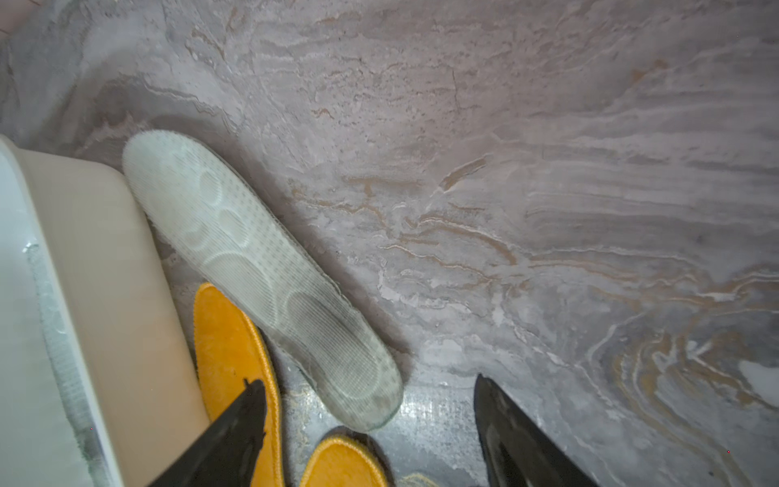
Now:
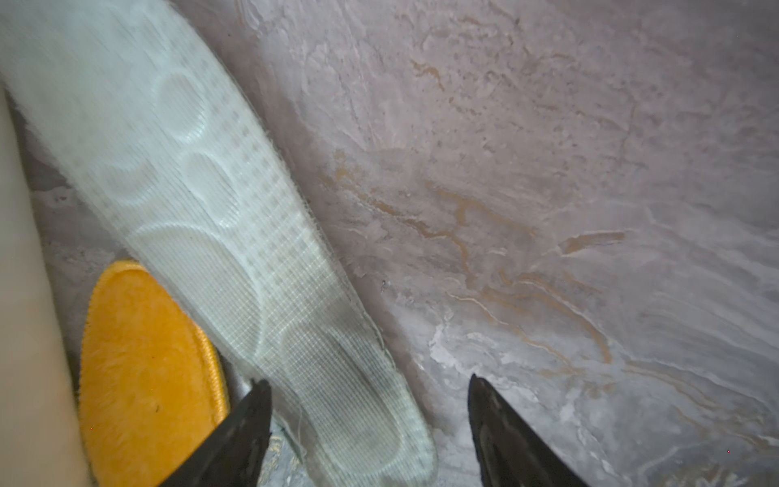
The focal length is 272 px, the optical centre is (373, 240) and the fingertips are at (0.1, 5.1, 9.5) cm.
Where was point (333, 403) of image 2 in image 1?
[325, 344]
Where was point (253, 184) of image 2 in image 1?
[249, 215]
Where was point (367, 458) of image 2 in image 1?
[358, 383]
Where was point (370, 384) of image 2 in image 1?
[345, 325]
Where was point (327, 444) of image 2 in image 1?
[331, 378]
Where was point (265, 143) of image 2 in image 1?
[246, 190]
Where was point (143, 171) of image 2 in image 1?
[201, 229]
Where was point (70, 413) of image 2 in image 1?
[194, 386]
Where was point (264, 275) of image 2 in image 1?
[268, 269]
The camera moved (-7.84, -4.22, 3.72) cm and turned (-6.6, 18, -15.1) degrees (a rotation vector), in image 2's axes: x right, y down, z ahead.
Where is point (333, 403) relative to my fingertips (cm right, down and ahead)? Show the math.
In image 1: (325, 344)
Lens distortion: small
With the camera's turn undone = (325, 344) rotated by (6.6, -18, 15.1) degrees = (208, 291)
Parallax in x = 208 - 333 = -125 px
Pixels from centre = 208 - 373 = -165 px
Depth = (focal length * move right - pixels from centre * move ahead) / parallax = (272 * (-7.84) - (-165) * 3.72) / (-125) = (-2132.48 - (-613.8)) / (-125) = -1518.68 / (-125) = 12.1 cm
Right of the camera ~ -1.8 cm
Down from the camera ~ 6.7 cm
From the fingertips = (right, down, depth) - fingertips = (-1.8, 6.7, 12.1) - (0.1, 5.1, 9.5) = (-1.9, 1.6, 2.6) cm
Would closing now pinch that exact spot? no
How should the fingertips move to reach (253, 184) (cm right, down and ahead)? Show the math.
In image 1: (249, 215)
Lens distortion: small
With the camera's turn undone = (249, 215) rotated by (6.6, -18, 15.1) degrees = (139, 120)
Parallax in x = 139 - 253 = -114 px
Pixels from centre = 139 - 373 = -234 px
Depth = (focal length * move right - pixels from centre * move ahead) / parallax = (272 * (-7.84) - (-234) * 3.72) / (-114) = (-2132.48 - (-870.48)) / (-114) = -1262 / (-114) = 11.1 cm
Right of the camera ~ -4.9 cm
Down from the camera ~ -2.1 cm
From the fingertips = (right, down, depth) - fingertips = (-4.9, -2.1, 11.1) - (0.1, 5.1, 9.5) = (-5.0, -7.2, 1.6) cm
Would closing now pinch that exact spot? no
